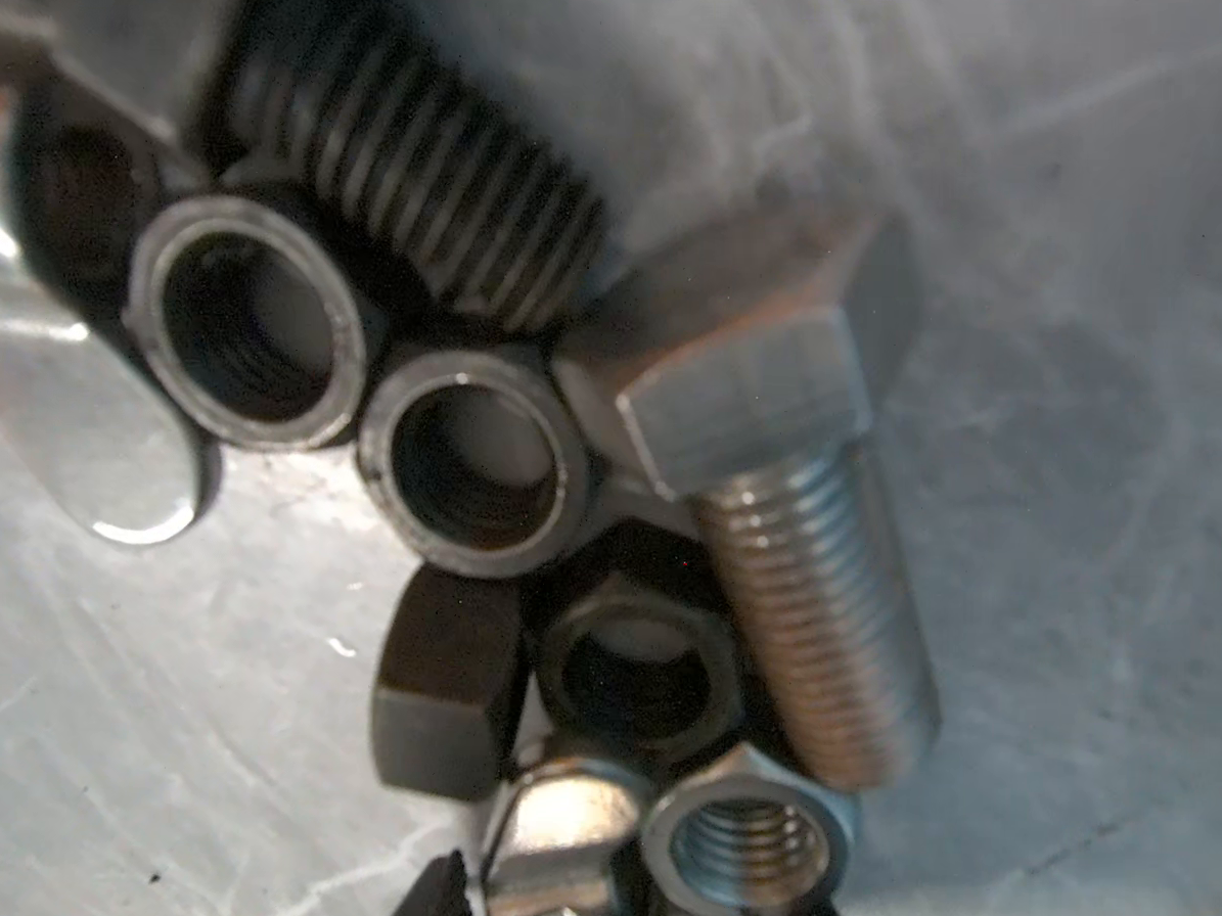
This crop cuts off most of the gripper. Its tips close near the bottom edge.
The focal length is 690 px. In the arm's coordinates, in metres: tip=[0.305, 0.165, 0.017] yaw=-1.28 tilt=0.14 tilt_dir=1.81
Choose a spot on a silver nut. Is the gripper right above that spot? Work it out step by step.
Silver nut: at (747, 835)
Where the gripper would land: (609, 863)
Gap right in the picture ≈ 0.017 m
Gap up in the picture ≈ 0.021 m
Picture right, in the arm's axes = (cos(yaw), sin(yaw)) = (cos(-1.28), sin(-1.28)) = (0.287, -0.958)
Picture up, in the arm's axes = (-sin(yaw), cos(yaw)) = (0.958, 0.287)
Move = gap right * picture right + gap up * picture up = 0.017 * (0.287, -0.958) + 0.021 * (0.958, 0.287) = (0.025, -0.010) m
Target = tip + move = (0.305, 0.165) + (0.025, -0.010) = (0.330, 0.155) m
Distance to move = sqrt(0.025^2 + (-0.010)^2) = 0.027 m
Lined up (within 0.02 m)? 0.027 >= 0.02, so no
